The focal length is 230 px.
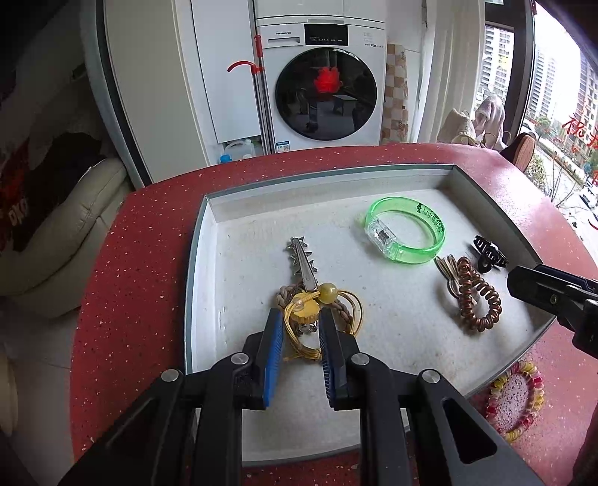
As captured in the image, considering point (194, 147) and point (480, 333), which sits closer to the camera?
point (480, 333)

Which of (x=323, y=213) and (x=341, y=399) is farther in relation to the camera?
(x=323, y=213)

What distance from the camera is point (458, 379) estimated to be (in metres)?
0.11

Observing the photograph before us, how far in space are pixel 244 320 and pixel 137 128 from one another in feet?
2.83

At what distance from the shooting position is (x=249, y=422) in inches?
4.36

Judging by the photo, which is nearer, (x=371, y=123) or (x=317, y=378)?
(x=317, y=378)

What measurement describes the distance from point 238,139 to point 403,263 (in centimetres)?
111.5

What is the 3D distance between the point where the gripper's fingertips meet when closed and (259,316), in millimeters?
40

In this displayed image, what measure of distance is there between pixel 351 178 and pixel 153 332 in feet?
0.76

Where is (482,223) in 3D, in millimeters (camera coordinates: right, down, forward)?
(202, -36, 198)

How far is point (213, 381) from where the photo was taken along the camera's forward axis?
2.50 inches

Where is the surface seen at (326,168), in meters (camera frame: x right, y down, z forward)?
(0.033, -0.114, 0.286)

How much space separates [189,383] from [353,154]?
333 mm

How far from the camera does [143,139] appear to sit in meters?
0.62

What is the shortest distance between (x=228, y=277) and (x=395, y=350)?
5.38 inches

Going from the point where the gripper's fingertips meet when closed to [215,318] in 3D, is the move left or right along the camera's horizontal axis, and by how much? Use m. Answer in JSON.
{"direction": "left", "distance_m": 0.063}

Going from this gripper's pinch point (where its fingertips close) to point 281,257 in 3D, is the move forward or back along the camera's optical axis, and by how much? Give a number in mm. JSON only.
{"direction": "forward", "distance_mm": 59}

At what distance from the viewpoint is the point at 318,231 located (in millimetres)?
204

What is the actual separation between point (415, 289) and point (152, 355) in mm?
211

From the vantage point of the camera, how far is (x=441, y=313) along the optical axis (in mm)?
145

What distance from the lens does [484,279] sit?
0.16 meters

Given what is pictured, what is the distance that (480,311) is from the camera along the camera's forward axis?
140 mm

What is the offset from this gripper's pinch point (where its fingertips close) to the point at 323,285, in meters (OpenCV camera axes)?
(0.014, -0.016, 0.015)

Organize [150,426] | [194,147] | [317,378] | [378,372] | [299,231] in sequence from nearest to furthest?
[150,426] < [378,372] < [317,378] < [299,231] < [194,147]

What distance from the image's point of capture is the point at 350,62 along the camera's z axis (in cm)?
76.3

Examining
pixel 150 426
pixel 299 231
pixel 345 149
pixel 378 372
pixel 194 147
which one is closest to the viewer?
pixel 150 426

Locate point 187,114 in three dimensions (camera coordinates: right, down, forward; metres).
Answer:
(-0.393, -0.483, 0.613)
